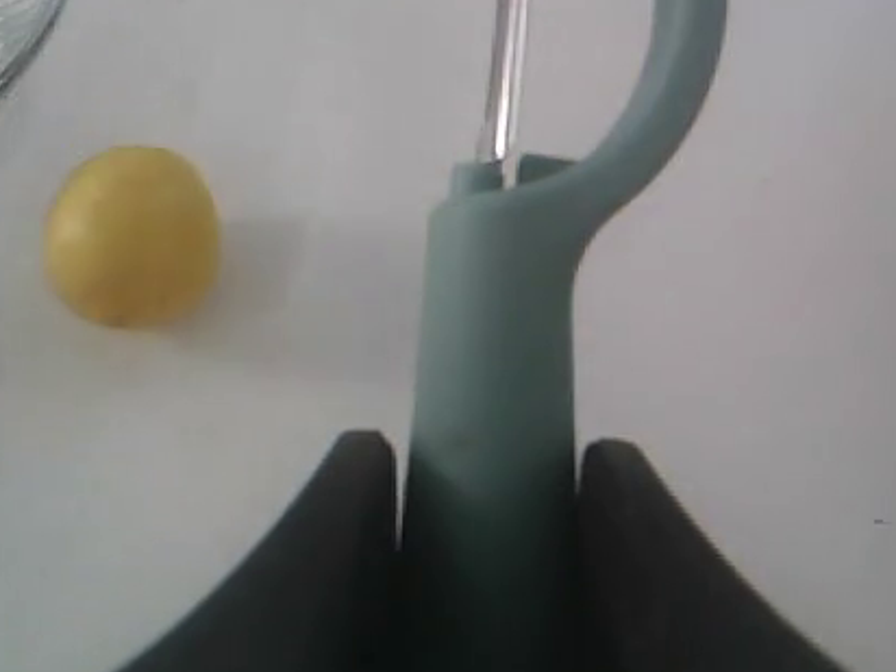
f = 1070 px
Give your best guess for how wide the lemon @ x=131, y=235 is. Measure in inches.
2 inches

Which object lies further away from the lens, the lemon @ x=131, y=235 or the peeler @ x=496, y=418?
the lemon

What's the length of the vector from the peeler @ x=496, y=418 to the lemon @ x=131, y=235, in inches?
10 inches

